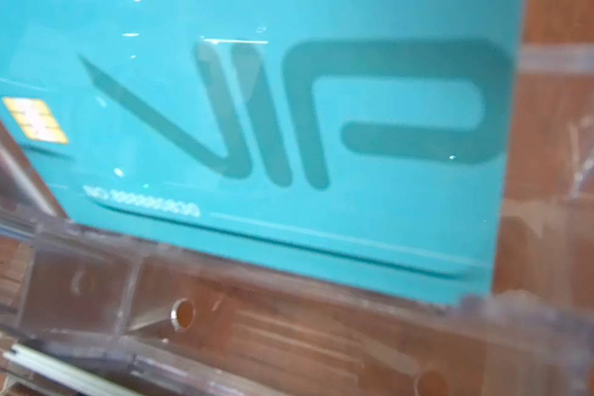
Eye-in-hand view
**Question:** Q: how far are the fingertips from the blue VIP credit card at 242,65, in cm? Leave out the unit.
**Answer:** 7.2

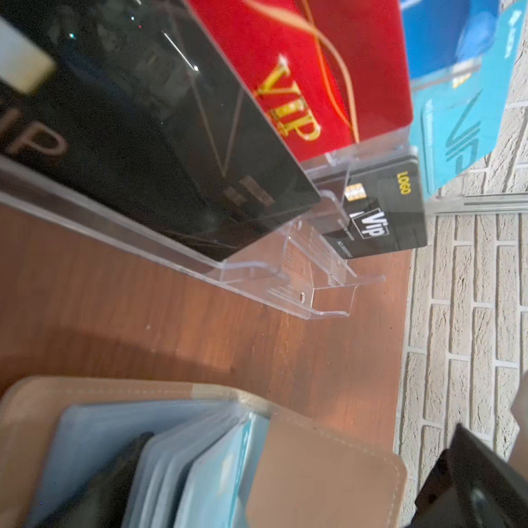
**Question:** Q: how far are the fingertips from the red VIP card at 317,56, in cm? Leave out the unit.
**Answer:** 10.6

